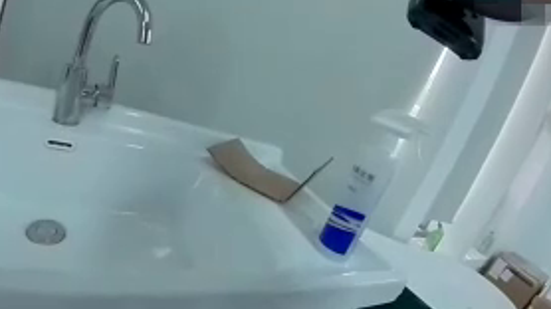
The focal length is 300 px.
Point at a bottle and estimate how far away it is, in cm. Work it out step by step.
Location: (375, 167)
Edge pixels: (325, 246), (404, 116)
Apparent span = √((404 - 325)² + (246 - 116)²) = 152 px
True span ≈ 23.2 cm
Depth = focal length × true span / apparent span = 300 × 23.2 / 152 = 45.8 cm
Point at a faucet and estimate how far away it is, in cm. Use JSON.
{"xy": [76, 94], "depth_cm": 46.2}
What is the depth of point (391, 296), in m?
0.460
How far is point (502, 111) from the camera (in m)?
1.793
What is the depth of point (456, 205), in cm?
205.3
